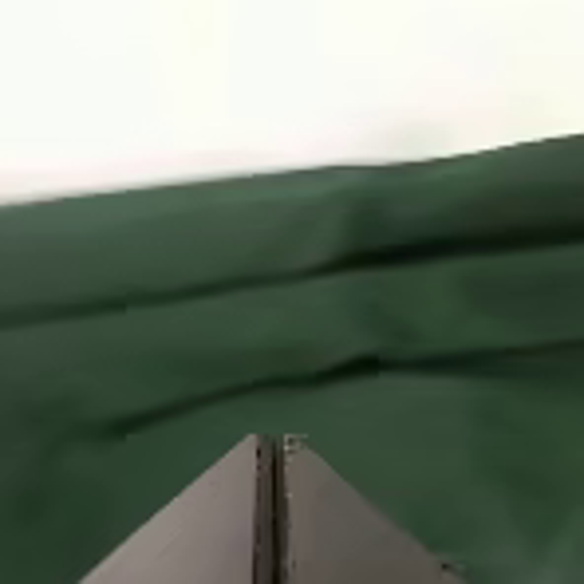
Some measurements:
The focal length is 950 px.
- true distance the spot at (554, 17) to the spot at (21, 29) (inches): 8.8
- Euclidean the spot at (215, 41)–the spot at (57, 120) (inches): 2.5
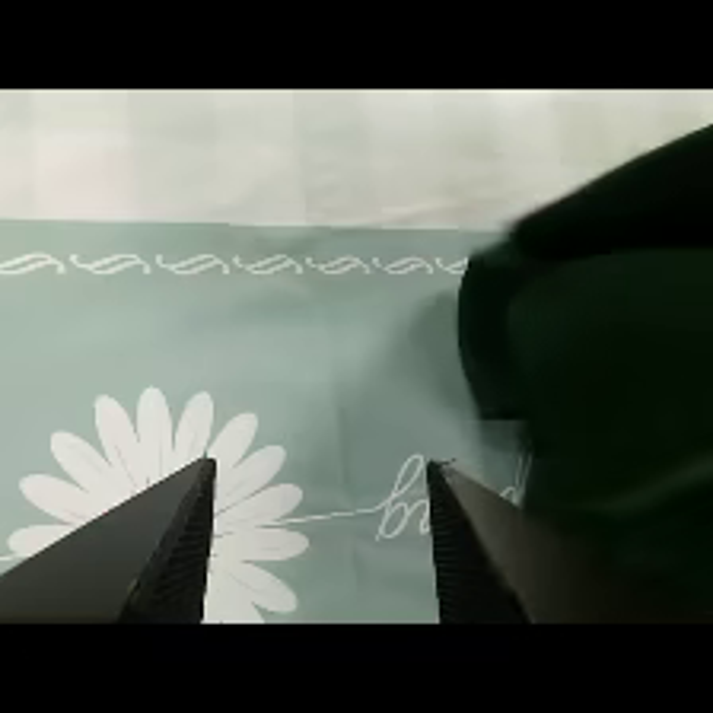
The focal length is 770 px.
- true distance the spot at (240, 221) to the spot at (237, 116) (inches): 2.0
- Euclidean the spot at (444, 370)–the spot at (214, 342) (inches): 4.5
